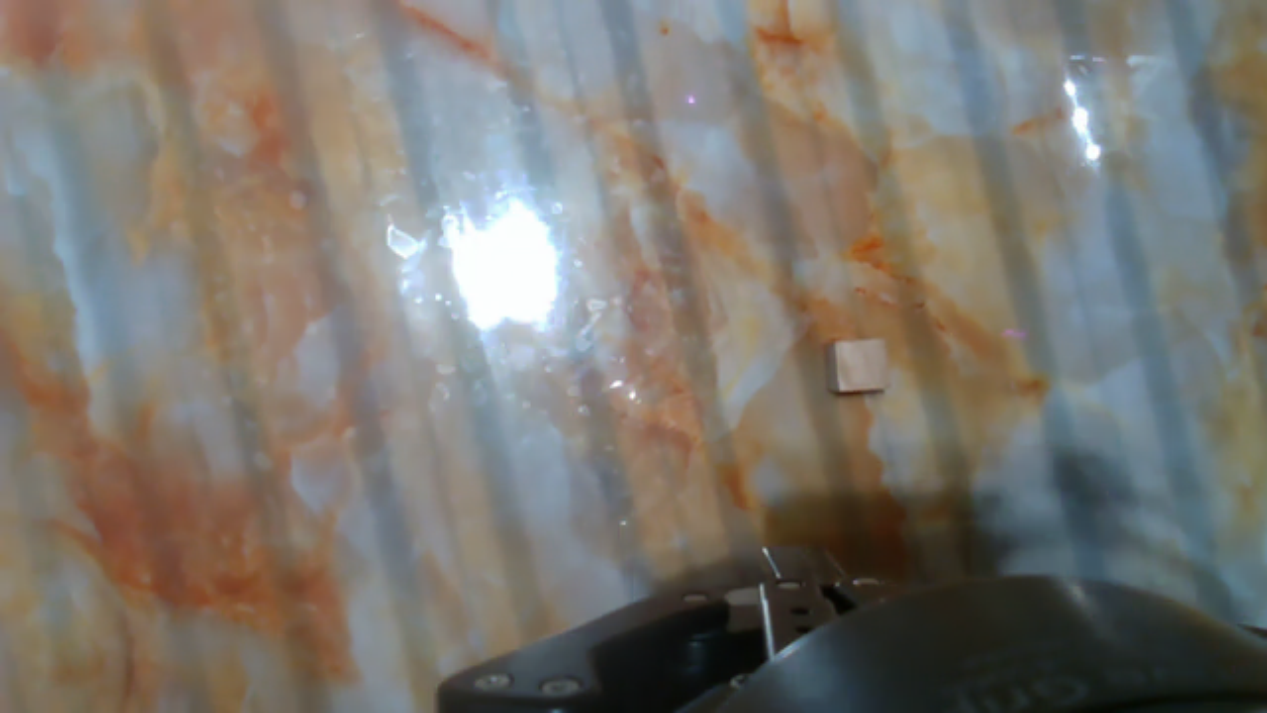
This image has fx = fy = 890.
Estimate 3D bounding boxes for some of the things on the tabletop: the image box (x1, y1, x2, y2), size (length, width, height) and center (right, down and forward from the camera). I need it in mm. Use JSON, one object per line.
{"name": "small wooden cube", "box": [828, 339, 889, 394], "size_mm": [22, 21, 20], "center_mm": [88, 4, 355]}

